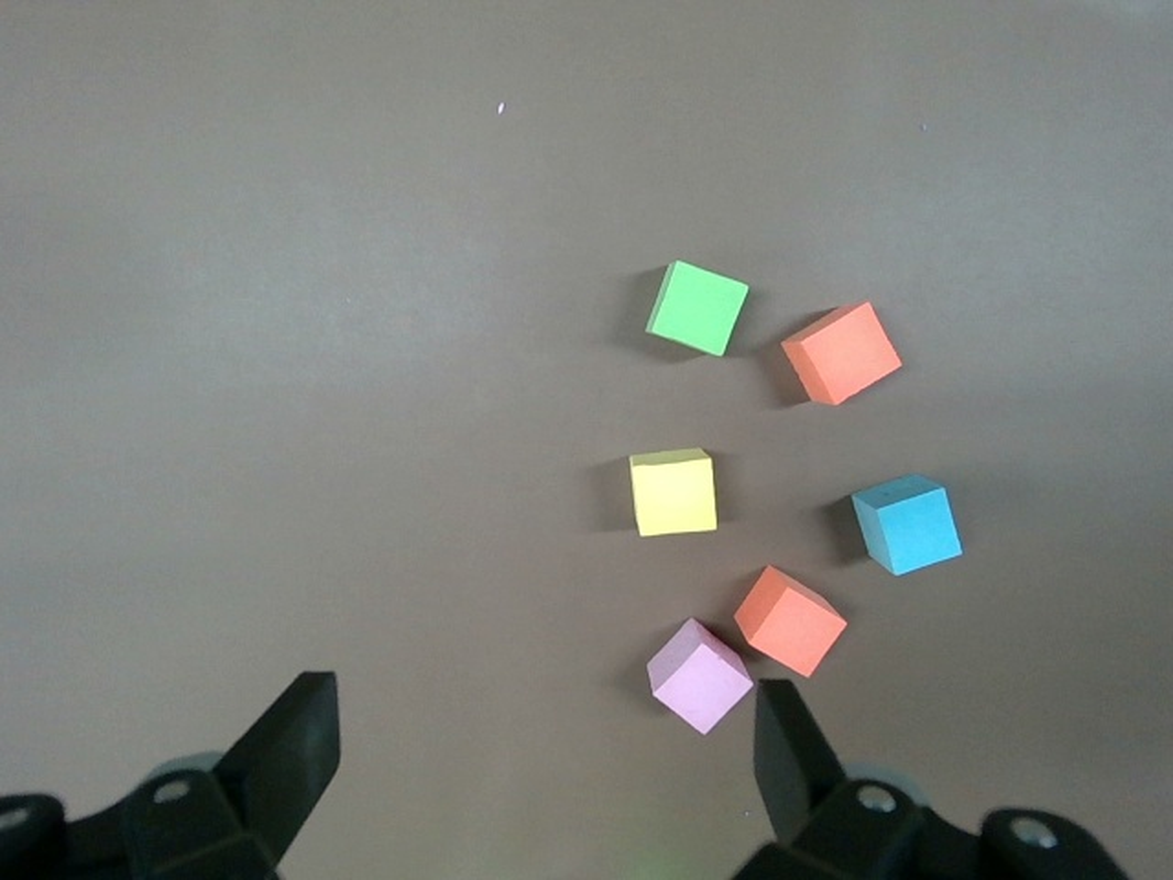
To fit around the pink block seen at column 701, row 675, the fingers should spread 7.8cm.
